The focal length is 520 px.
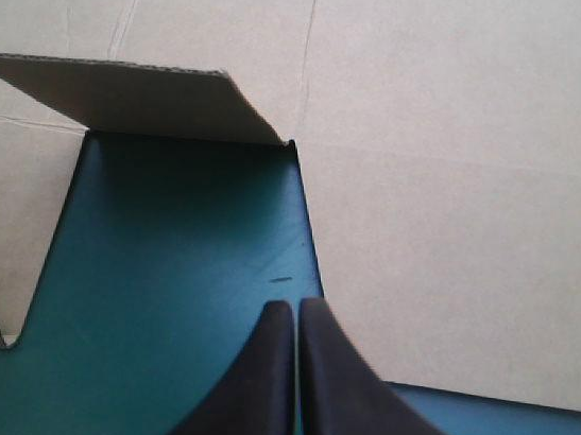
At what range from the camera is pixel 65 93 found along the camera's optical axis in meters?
0.203

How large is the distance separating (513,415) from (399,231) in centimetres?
8.4

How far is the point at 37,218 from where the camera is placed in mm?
241

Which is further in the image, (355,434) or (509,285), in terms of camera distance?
(509,285)

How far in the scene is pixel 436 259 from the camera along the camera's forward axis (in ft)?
0.754

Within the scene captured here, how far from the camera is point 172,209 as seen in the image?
0.241 meters

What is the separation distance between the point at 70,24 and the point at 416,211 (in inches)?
8.10

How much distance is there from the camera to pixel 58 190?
245 mm

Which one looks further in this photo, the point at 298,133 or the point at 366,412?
the point at 298,133

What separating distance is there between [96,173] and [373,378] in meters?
0.200

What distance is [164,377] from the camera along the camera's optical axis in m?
0.215

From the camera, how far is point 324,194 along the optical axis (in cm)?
24.2

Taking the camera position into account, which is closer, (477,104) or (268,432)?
(268,432)

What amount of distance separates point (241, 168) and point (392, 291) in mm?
89

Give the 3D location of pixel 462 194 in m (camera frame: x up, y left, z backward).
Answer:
(0.011, -0.079, -0.241)

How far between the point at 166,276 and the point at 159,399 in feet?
0.164

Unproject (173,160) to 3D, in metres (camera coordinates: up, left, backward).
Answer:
(0.027, 0.056, -0.250)

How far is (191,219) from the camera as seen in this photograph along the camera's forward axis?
0.239 meters

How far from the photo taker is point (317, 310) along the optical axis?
110 mm

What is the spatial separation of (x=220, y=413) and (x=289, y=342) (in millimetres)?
25

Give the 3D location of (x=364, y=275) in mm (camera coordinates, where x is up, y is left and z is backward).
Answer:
(-25, -32, -228)
